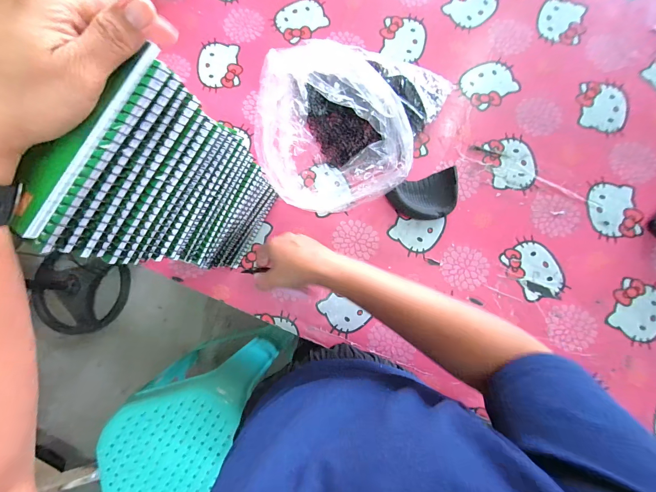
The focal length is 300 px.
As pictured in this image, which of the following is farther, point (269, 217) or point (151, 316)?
point (151, 316)

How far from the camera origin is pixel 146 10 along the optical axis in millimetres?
158

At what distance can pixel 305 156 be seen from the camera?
0.41 meters

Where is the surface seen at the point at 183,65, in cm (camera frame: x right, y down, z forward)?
(-23.5, -29.4, 48.1)

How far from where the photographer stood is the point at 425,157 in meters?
0.45

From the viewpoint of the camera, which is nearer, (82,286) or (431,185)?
(431,185)

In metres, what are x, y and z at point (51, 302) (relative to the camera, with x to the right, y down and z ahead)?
(-1.234, 0.250, 1.323)

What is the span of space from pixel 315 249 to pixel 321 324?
0.458 feet

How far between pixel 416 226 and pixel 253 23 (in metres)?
0.43

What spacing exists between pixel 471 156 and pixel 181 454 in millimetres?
811

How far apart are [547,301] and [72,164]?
0.53 meters

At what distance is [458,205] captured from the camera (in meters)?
0.44

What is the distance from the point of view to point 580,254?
1.387 ft

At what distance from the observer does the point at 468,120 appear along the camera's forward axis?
45.5 centimetres

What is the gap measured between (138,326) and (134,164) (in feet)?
4.32

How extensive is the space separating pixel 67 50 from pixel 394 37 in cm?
47.4

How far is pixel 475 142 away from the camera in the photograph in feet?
1.47

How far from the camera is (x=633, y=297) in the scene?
409 millimetres

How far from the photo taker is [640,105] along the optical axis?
442 mm

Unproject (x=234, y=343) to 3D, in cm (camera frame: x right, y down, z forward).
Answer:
(-38.9, 40.5, 122.5)
